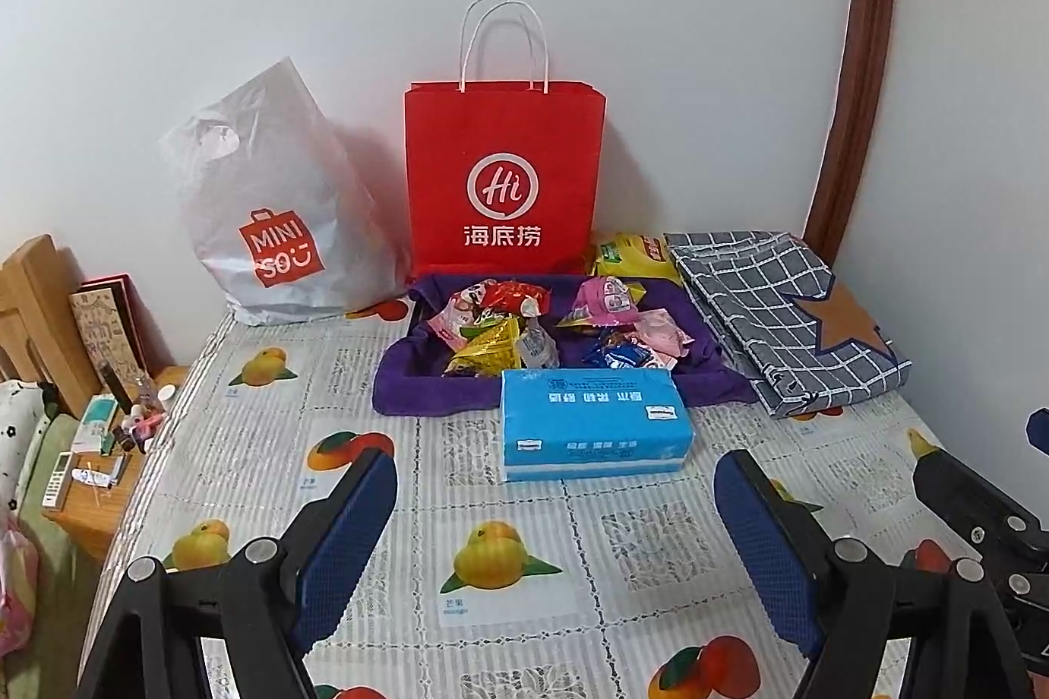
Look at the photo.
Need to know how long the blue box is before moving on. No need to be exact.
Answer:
153 millimeters
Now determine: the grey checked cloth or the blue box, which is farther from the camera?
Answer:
the grey checked cloth
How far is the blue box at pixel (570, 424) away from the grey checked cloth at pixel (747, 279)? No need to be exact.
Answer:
415 millimeters
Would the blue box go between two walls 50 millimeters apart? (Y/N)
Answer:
N
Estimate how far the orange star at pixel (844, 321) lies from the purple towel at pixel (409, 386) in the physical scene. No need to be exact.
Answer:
561 millimeters
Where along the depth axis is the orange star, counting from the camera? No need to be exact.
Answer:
564 millimeters
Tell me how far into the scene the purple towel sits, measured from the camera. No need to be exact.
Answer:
417 millimeters
